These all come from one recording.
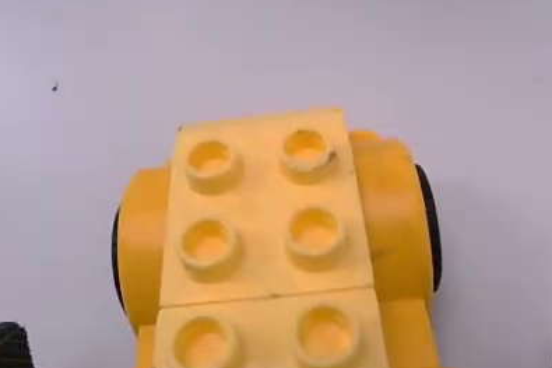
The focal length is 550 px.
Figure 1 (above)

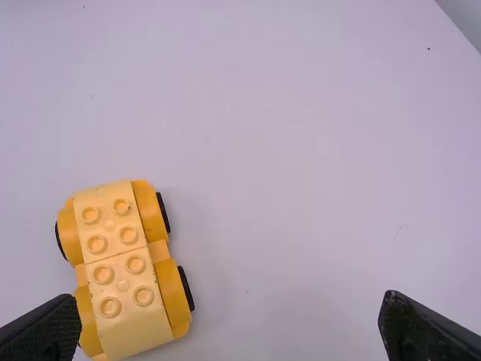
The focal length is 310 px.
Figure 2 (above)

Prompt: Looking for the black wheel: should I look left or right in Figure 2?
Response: left

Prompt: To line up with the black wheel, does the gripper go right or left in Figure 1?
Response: right

